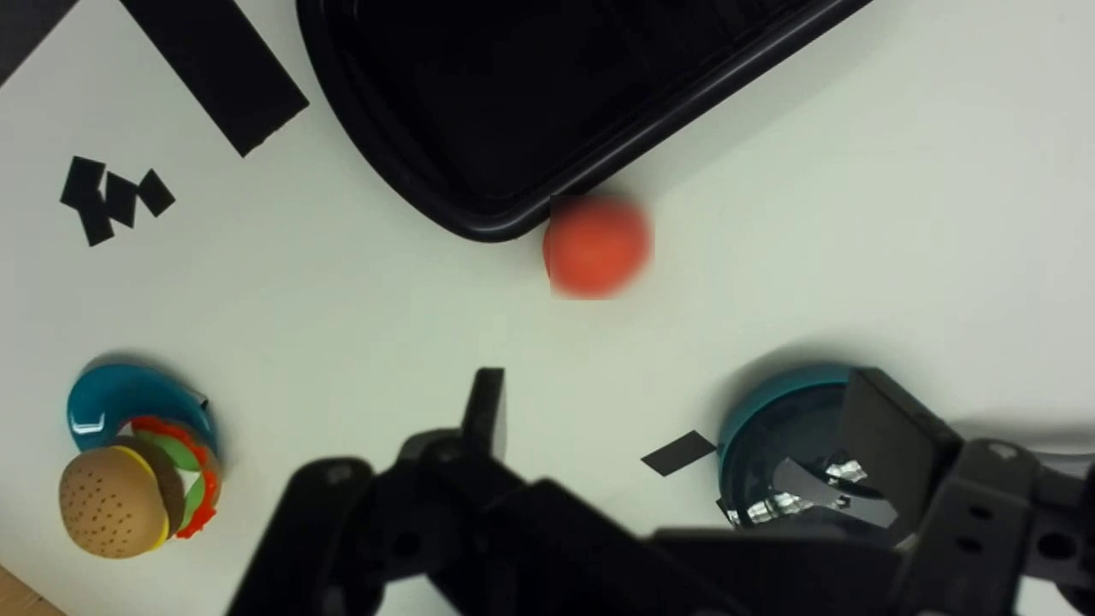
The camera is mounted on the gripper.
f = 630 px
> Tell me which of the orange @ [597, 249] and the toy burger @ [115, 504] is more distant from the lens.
The toy burger lies farther out.
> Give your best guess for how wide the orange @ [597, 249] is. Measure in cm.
5.2 centimetres
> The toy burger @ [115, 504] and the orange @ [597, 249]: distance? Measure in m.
They're about 0.297 metres apart.
